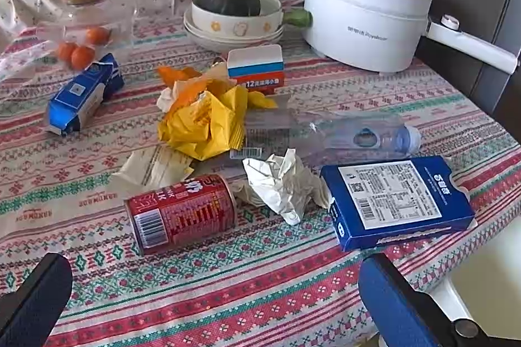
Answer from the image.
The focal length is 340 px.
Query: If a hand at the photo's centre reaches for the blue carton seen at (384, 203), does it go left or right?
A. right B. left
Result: A. right
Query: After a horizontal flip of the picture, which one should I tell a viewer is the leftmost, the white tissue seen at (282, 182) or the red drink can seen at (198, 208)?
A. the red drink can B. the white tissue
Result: B. the white tissue
